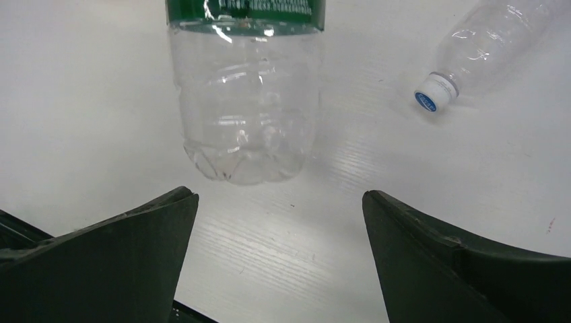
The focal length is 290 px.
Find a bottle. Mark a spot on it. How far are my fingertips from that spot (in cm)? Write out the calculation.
Where the fingertips would meet: at (278, 196), depth ≈ 14.9 cm
Bottle: at (502, 27), depth ≈ 24.8 cm
Forward = object depth - fingertip depth = 24.8 - 14.9 = 9.9 cm
Right of the fingertips ≈ 19.2 cm
Down from the fingertips ≈ -13.3 cm
Total distance = √(forward² + right² + down²) = √(9.9² + 19.2² + (-13.3)²) = 25.4 cm
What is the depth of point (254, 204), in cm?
31.9
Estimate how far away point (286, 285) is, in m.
0.30
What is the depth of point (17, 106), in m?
0.41
